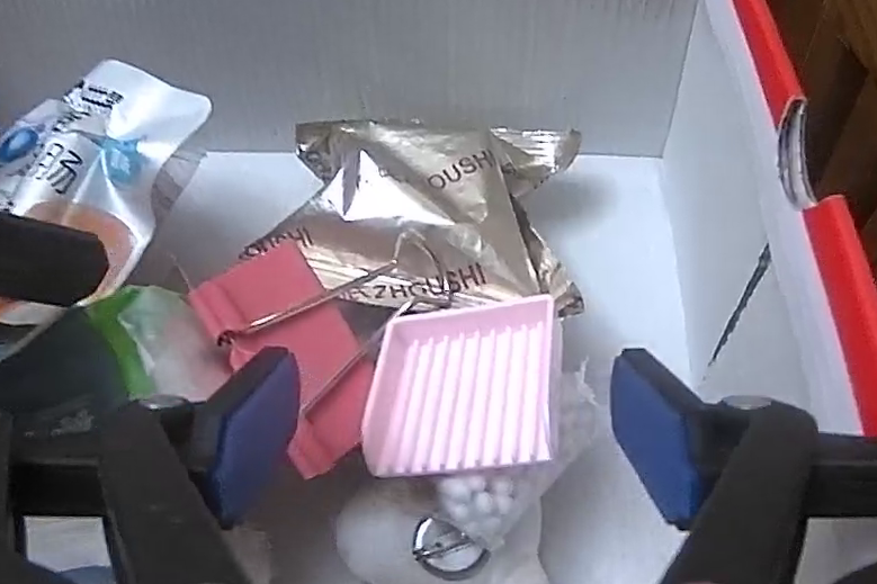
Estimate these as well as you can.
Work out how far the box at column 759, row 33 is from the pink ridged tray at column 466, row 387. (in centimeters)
10.9 centimeters

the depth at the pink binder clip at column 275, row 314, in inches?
7.5 inches

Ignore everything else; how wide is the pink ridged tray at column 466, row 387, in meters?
0.043 meters

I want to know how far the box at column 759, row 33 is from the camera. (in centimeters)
19.2 centimeters

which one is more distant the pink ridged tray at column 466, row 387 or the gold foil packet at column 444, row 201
the gold foil packet

